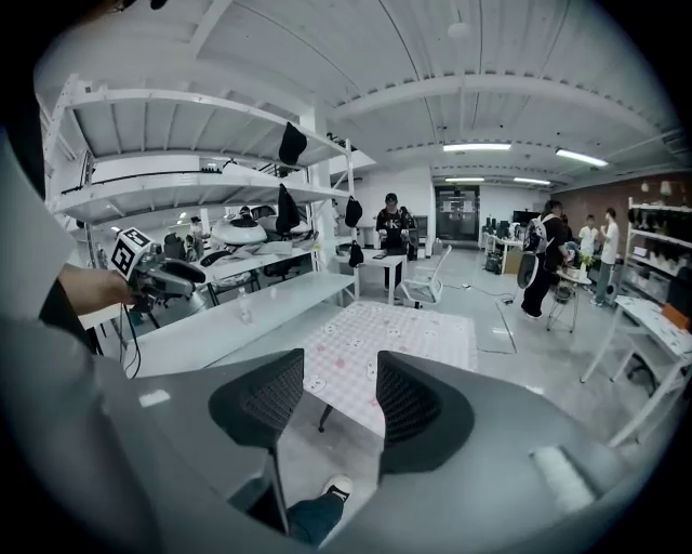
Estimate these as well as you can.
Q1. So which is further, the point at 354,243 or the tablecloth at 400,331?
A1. the point at 354,243

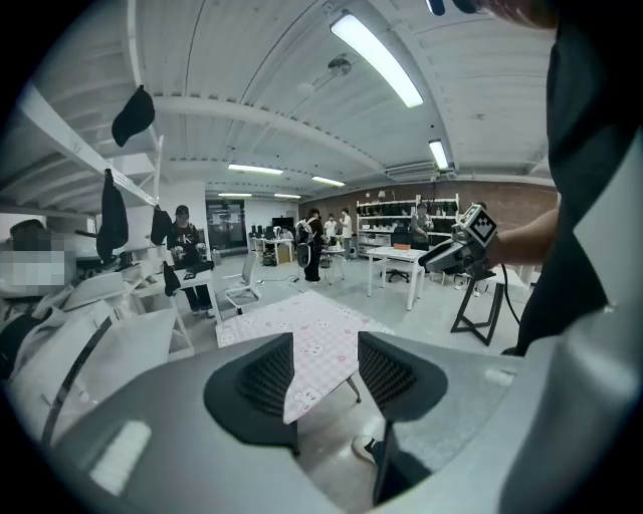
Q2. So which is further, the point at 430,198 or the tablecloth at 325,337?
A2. the point at 430,198

